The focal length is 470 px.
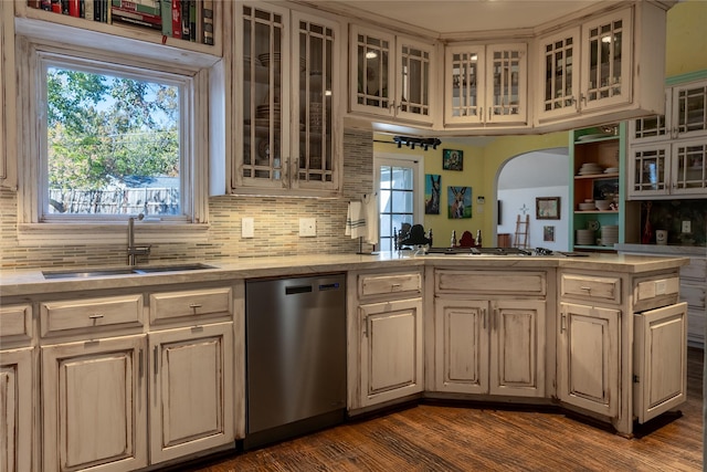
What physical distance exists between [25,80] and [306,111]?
136 centimetres

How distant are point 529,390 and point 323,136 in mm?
1918

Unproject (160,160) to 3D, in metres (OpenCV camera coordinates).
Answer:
(-1.08, -0.42, 2.65)

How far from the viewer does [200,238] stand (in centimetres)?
267

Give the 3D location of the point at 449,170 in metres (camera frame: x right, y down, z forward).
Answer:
(1.60, -1.09, 7.90)

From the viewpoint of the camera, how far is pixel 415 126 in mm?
3100

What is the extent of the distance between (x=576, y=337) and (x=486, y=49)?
189cm

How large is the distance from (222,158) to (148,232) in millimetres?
558

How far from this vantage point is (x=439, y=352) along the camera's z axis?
2.87m

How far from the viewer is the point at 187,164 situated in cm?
268

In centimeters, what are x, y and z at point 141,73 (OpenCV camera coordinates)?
(-115, -88, 256)

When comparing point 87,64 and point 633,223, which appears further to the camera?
point 633,223

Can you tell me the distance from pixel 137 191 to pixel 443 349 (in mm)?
1979

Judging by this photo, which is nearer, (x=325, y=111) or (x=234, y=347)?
(x=234, y=347)

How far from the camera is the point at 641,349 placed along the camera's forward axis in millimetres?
2439

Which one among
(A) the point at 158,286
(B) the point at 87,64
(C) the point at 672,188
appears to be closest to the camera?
(A) the point at 158,286

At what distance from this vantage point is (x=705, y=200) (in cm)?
443

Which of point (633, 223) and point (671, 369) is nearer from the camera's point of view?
point (671, 369)

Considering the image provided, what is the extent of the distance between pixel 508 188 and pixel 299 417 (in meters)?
11.8

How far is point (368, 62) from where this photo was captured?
115 inches

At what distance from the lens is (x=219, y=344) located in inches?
86.0

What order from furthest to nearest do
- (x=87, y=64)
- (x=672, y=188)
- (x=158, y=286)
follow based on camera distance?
1. (x=672, y=188)
2. (x=87, y=64)
3. (x=158, y=286)

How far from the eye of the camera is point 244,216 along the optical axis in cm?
283
